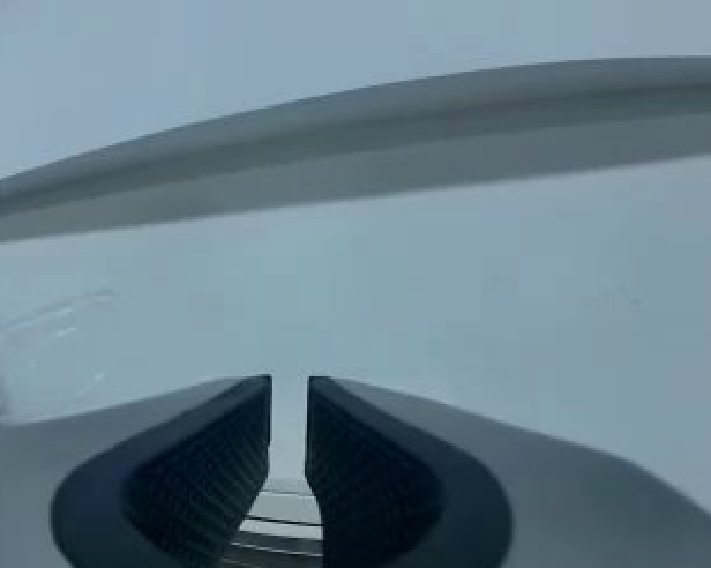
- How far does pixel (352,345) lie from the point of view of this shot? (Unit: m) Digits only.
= 0.742
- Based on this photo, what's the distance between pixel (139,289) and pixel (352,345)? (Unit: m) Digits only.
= 0.553
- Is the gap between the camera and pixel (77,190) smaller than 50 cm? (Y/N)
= N
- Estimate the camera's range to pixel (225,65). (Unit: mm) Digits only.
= 552
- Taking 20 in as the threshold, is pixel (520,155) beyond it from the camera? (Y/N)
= Y
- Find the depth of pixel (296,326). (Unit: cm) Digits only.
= 75.3
